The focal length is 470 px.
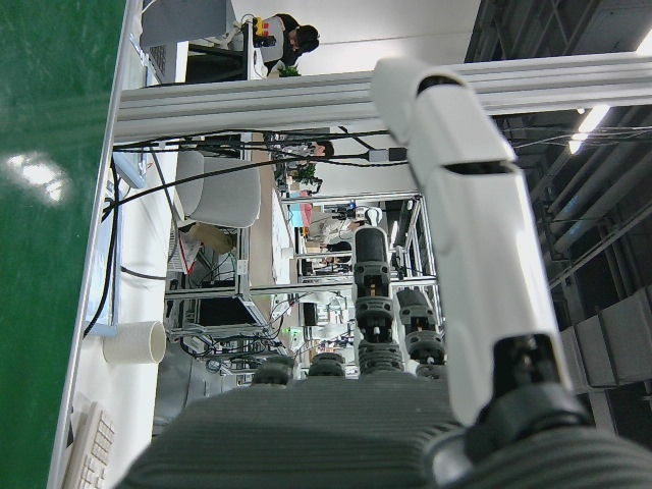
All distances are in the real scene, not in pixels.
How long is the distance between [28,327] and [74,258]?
0.229ft

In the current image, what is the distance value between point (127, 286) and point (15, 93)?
817 mm

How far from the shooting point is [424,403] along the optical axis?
11.4 centimetres

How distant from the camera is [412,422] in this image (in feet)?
0.35

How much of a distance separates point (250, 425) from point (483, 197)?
0.235ft

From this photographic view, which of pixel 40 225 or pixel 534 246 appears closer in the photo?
pixel 534 246

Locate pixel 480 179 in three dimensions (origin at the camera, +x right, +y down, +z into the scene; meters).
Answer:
(0.033, -0.015, 0.103)

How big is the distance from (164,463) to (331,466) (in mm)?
34

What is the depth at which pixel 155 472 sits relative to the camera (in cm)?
9.6

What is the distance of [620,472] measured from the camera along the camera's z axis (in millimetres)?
83

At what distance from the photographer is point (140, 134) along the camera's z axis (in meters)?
0.58

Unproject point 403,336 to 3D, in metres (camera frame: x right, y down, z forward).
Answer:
(0.039, 0.045, 0.239)

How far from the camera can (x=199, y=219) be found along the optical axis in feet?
6.31

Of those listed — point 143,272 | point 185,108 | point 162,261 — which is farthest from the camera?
point 162,261

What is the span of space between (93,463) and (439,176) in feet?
3.01

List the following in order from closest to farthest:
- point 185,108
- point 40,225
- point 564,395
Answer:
point 564,395 < point 40,225 < point 185,108

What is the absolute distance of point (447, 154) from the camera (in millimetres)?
109

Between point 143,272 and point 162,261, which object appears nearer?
point 143,272

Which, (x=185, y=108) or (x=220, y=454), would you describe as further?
(x=185, y=108)

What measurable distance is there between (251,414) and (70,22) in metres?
0.35

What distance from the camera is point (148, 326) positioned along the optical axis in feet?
3.05

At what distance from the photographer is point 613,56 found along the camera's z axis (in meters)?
0.58

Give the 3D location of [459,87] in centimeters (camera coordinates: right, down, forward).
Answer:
(3.4, -4.1, 12.0)
